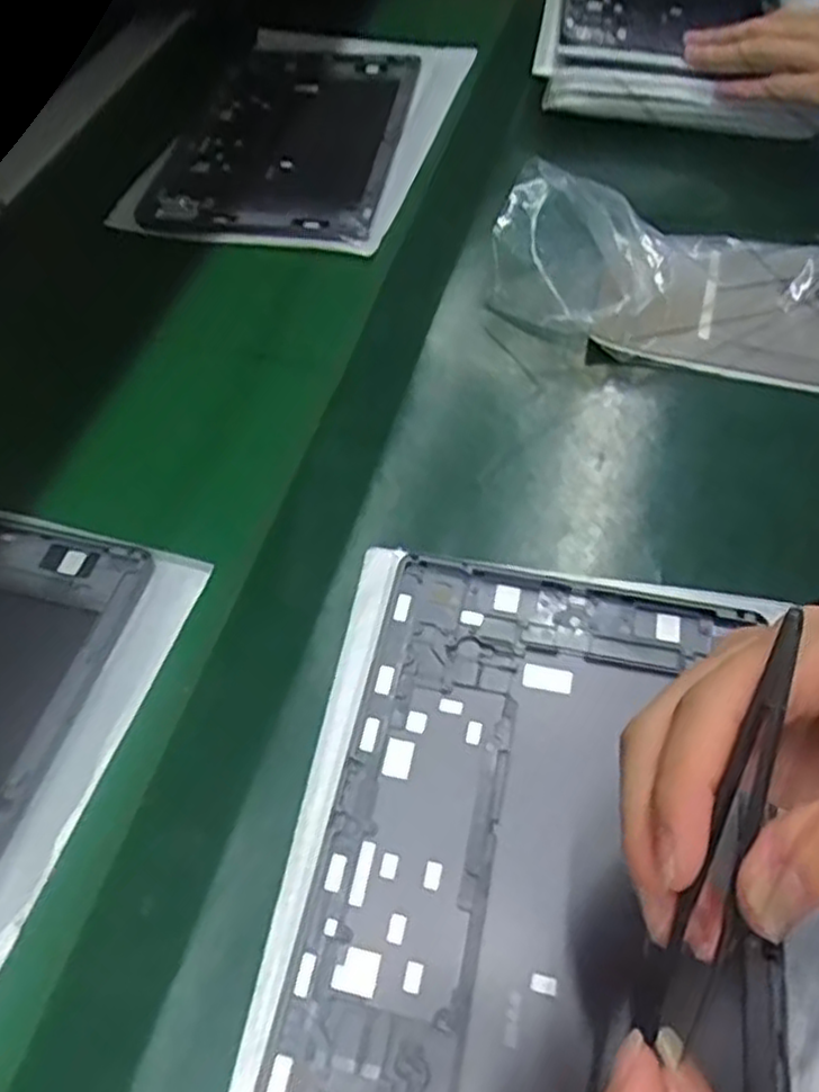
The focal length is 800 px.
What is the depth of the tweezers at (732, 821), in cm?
21.1
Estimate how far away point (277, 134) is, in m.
0.582
